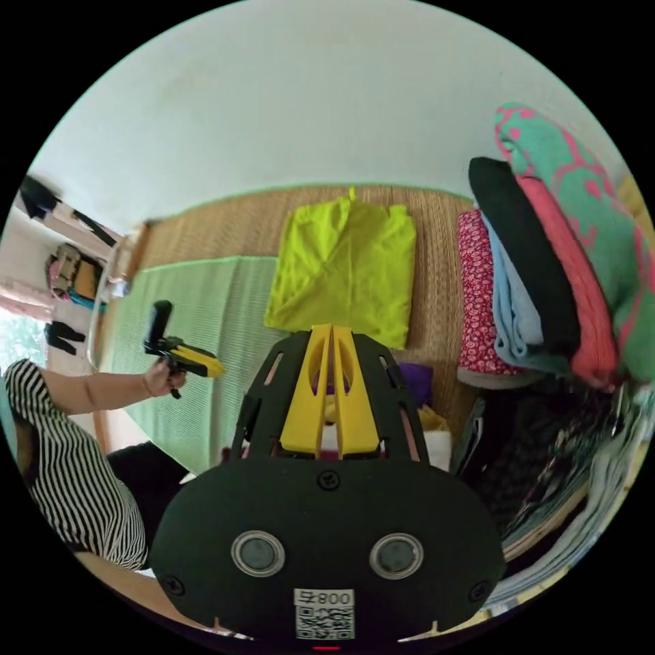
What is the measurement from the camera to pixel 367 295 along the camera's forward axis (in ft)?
1.530

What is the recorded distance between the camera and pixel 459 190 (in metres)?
0.442

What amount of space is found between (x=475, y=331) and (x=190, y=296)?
0.912 m

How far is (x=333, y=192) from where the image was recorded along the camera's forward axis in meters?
0.548

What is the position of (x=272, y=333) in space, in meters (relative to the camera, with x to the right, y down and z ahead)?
(-0.163, -0.004, 0.535)

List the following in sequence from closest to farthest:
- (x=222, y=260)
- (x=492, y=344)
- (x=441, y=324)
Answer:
1. (x=492, y=344)
2. (x=441, y=324)
3. (x=222, y=260)

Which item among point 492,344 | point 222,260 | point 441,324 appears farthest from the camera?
point 222,260

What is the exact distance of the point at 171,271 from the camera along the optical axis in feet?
2.178

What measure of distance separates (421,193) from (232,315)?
2.429 feet

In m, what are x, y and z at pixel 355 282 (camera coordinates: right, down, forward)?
(0.067, -0.131, 0.471)

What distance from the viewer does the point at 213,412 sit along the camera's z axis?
53.5 cm

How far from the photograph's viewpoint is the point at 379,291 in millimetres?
463

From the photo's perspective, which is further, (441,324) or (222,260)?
(222,260)

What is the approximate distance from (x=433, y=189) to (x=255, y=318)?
73.0 cm

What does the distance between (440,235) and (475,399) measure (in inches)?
18.49

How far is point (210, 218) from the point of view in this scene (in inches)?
25.59

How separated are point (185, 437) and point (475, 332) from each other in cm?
97.7

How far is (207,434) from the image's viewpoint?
1.733 feet

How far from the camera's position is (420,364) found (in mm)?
440

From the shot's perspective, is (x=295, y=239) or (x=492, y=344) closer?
(x=492, y=344)

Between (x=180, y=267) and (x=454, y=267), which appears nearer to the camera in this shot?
(x=454, y=267)

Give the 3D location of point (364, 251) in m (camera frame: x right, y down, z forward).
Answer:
(0.095, -0.221, 0.478)

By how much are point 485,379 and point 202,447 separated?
2.857 ft
